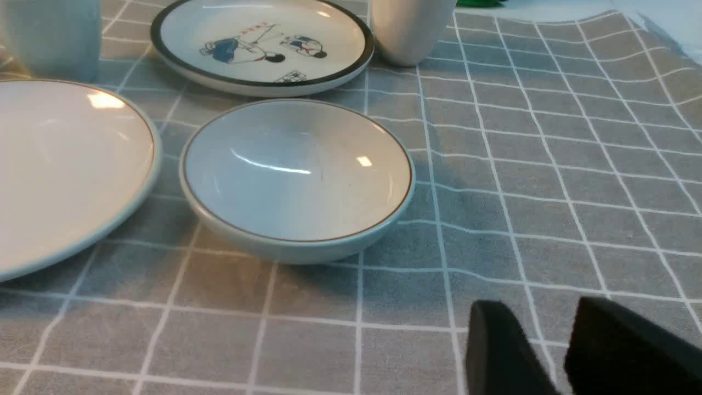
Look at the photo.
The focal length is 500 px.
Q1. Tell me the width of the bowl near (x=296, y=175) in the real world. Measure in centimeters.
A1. About 12.7 cm across.

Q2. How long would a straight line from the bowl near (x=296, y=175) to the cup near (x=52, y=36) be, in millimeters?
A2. 206 mm or so.

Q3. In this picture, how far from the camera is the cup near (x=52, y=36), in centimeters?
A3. Roughly 35.4 cm from the viewpoint.

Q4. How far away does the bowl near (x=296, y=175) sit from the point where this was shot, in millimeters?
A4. Close to 322 mm.

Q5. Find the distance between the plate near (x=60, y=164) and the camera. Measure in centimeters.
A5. Roughly 30.7 cm from the viewpoint.

